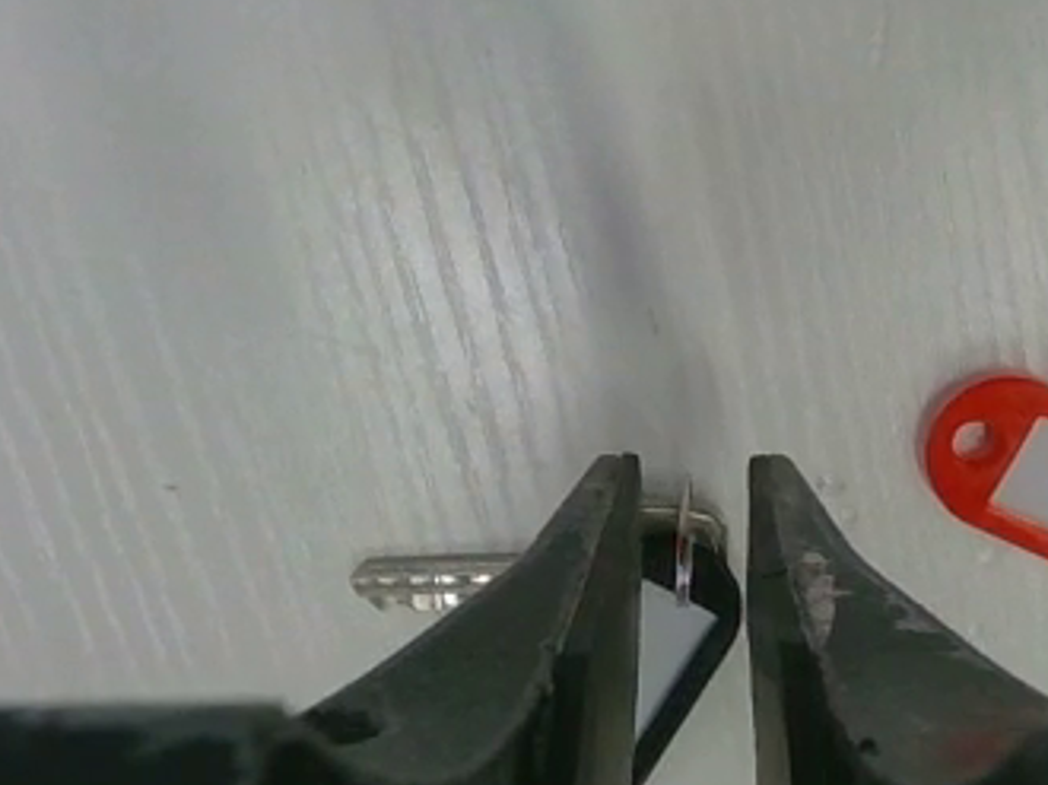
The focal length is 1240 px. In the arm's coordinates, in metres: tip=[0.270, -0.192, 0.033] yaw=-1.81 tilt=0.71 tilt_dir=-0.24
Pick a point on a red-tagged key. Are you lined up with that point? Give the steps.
Red-tagged key: pixel (1030, 465)
Where the gripper would land if lowered straight down: (690, 437)
Offset right in the picture: about 0.046 m
Offset up in the picture: about -0.004 m
Picture right, in the arm's axes = (cos(yaw), sin(yaw)) = (cos(-1.81), sin(-1.81)) = (-0.237, -0.972)
Picture up, in the arm's axes = (-sin(yaw), cos(yaw)) = (0.972, -0.237)
Move = offset right * picture right + offset up * picture up = 0.046 * (-0.237, -0.972) + (-0.004) * (0.972, -0.237) = (-0.015, -0.044) m
New position = tip + move = (0.270, -0.192) + (-0.015, -0.044) = (0.255, -0.236) m
Length of the move = sqrt((-0.015)^2 + (-0.044)^2) = 0.046 m
Lined up (within 0.02 m)? 0.046 >= 0.02, so no
